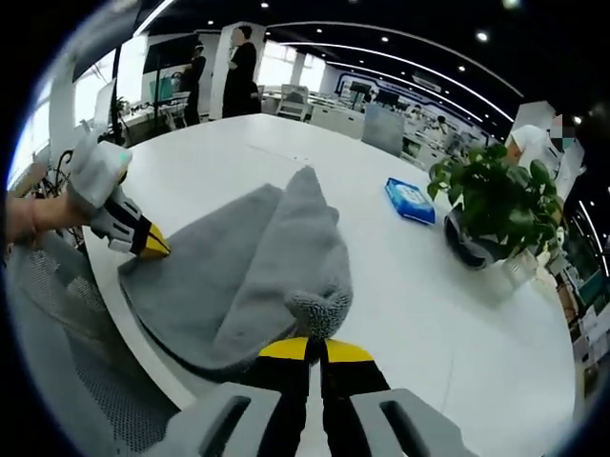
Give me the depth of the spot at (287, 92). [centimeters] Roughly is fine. 221 cm
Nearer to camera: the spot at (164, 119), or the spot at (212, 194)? the spot at (212, 194)
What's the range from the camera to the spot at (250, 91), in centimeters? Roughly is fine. 206 cm
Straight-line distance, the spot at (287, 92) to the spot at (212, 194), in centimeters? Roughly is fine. 273 cm
